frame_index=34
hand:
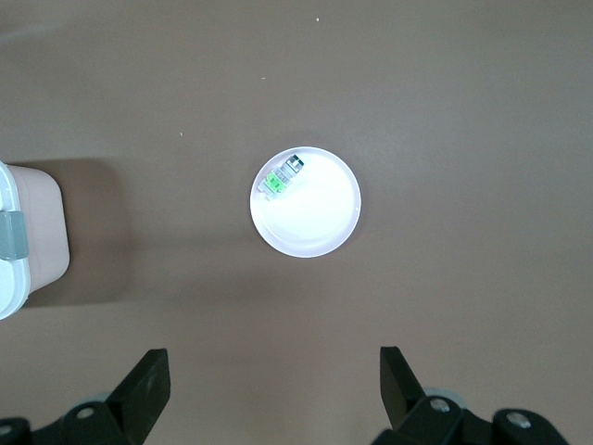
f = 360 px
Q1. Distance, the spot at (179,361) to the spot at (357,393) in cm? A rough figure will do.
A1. 33

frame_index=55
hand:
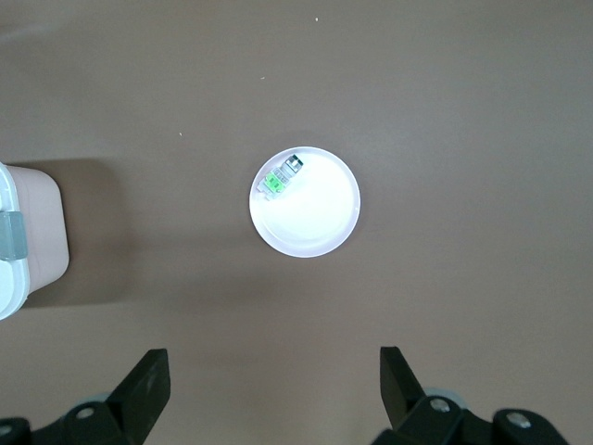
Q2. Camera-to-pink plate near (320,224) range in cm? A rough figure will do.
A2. 61

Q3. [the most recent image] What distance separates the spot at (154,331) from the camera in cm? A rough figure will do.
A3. 65

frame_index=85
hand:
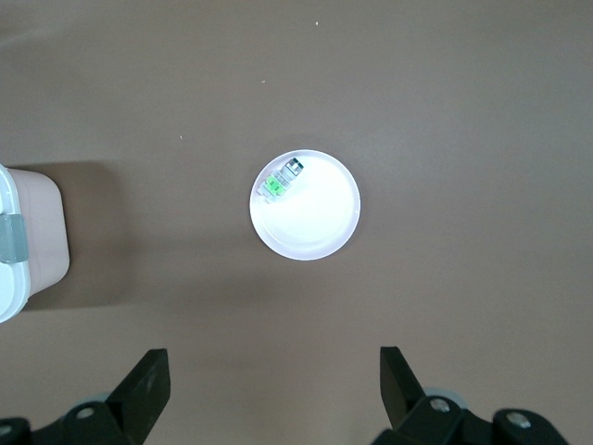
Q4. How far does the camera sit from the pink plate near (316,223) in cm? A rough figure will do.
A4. 61

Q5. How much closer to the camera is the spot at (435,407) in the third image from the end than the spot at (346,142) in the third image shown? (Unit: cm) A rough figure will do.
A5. 50

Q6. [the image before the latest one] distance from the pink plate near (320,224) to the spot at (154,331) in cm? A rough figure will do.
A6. 36

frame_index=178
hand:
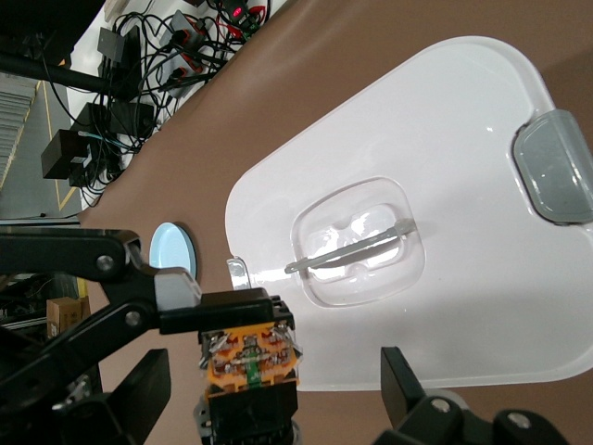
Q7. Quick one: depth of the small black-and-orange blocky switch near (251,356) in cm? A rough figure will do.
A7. 12

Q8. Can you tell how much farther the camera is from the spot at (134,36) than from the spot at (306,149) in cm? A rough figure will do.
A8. 60

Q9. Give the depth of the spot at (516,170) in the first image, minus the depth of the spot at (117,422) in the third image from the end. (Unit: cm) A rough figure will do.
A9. 49

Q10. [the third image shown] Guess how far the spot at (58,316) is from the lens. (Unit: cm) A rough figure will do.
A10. 65

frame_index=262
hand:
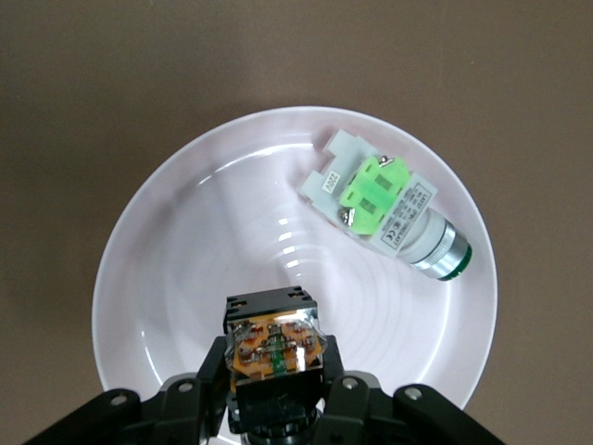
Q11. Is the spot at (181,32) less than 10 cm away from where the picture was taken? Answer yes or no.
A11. no

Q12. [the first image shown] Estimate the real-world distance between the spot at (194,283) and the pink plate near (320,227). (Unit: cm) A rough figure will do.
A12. 24

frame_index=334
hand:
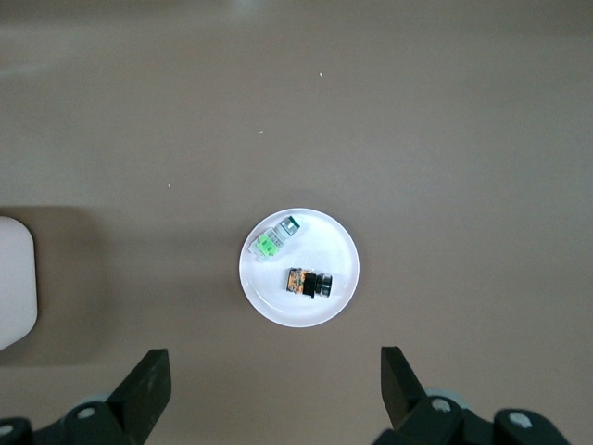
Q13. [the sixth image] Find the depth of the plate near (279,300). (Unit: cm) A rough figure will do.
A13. 57

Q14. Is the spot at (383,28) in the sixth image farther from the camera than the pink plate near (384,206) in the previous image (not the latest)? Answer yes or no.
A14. yes

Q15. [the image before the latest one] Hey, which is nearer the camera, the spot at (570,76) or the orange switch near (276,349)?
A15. orange switch near (276,349)

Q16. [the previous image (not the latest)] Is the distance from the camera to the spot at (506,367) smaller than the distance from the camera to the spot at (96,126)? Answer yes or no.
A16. no

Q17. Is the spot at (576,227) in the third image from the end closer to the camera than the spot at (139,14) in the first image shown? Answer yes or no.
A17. yes

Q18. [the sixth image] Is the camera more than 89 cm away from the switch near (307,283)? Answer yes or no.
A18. no

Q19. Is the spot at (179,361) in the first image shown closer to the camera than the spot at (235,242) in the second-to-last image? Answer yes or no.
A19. no

